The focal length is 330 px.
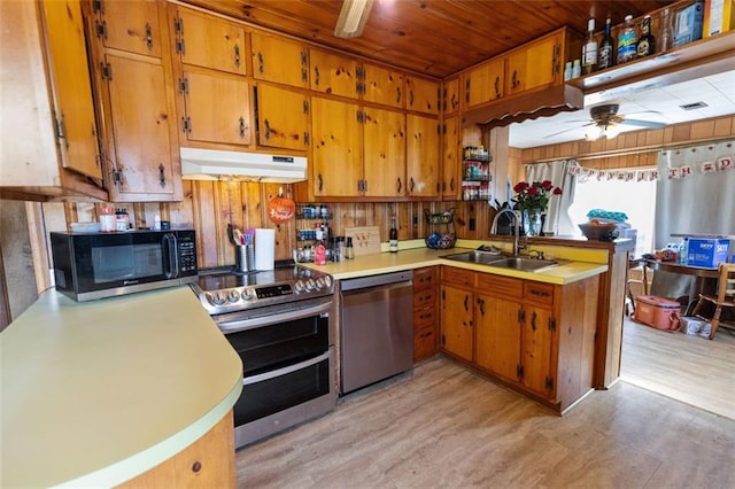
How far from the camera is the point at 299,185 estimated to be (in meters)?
2.64

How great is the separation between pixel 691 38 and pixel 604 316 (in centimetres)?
180

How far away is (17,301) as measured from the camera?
1754 millimetres

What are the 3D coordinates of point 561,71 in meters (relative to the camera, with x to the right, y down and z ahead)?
(1.39, -1.24, 2.35)

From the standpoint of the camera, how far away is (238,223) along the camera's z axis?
8.23ft

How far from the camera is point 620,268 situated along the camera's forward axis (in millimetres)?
2498

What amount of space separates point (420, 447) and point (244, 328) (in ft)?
4.17

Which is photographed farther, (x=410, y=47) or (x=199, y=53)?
(x=410, y=47)

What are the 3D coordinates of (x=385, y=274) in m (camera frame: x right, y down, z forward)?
(0.14, 0.23, 2.52)

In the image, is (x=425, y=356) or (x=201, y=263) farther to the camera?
(x=425, y=356)

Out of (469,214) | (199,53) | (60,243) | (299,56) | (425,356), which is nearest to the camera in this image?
(60,243)

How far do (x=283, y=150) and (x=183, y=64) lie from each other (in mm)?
767

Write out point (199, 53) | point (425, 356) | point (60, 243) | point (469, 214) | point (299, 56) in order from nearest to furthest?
point (60, 243), point (199, 53), point (299, 56), point (425, 356), point (469, 214)

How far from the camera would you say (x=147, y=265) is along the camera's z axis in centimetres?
182

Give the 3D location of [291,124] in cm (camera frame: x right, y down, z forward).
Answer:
(-56, -89, 242)

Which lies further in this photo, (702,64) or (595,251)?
(595,251)

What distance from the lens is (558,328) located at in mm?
2158

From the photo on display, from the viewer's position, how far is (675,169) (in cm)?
422

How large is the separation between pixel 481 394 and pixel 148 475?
2.37 m

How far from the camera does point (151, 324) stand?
128cm

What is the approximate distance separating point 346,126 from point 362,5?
1244 millimetres

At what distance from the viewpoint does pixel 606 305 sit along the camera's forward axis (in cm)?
245

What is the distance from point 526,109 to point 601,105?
111 cm
